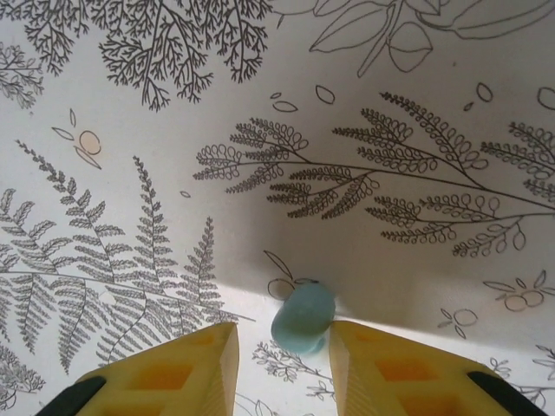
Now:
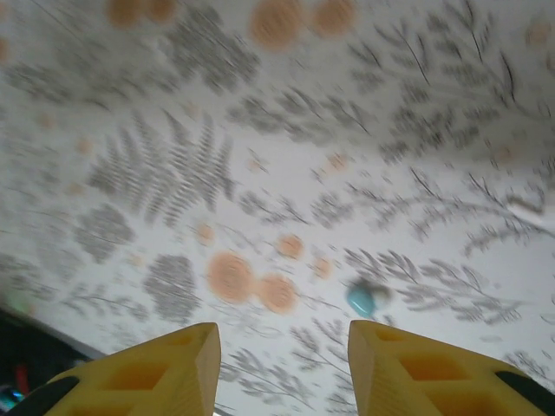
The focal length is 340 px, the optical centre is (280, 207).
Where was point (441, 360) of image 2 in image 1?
on the gripper
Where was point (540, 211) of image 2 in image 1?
out of view
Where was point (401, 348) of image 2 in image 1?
on the gripper
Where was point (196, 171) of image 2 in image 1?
[140, 286]
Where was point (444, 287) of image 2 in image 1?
out of view
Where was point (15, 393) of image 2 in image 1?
out of view
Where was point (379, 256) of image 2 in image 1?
out of view
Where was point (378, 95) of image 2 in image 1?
out of view
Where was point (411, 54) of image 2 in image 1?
out of view
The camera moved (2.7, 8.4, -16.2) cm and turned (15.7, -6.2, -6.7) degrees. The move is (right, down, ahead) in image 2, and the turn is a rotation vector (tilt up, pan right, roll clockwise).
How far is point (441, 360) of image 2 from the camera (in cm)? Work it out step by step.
Same point in image 1: it moves with the camera, so can't triangulate
Depth ≈ 7.0 cm
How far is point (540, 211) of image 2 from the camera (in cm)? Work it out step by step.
Same point in image 1: out of view, so can't triangulate
Depth ≈ 19.1 cm
